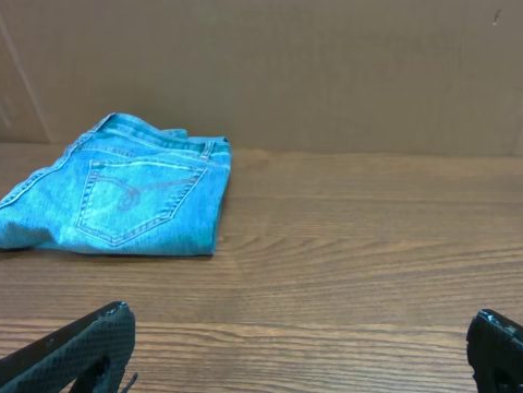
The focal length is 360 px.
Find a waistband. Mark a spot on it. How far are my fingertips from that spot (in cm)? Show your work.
Where the fingertips would meet: at (301, 323), depth ≈ 9.5 cm
Waistband: at (122, 121), depth ≈ 52.7 cm
Forward = object depth - fingertip depth = 52.7 - 9.5 = 43.2 cm
Right of the fingertips ≈ -27.2 cm
Down from the fingertips ≈ -14.7 cm
Total distance = √(forward² + right² + down²) = √(43.2² + (-27.2)² + (-14.7)²) = 53.1 cm
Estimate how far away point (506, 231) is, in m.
0.43
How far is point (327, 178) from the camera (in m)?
0.54
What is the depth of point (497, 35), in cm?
52.4
